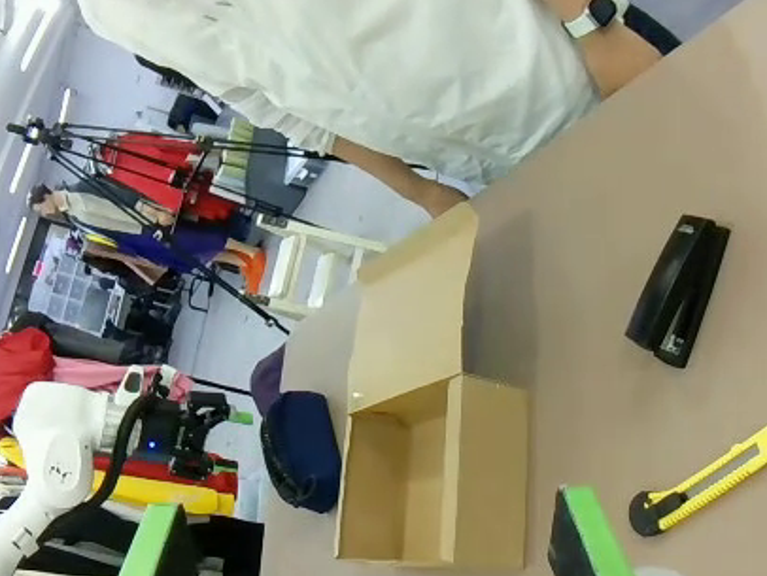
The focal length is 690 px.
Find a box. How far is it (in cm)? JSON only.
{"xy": [454, 440], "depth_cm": 63.1}
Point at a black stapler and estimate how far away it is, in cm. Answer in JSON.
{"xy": [671, 306], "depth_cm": 49.1}
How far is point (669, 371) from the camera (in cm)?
52.2
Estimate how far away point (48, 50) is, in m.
5.056
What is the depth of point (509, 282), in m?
0.755
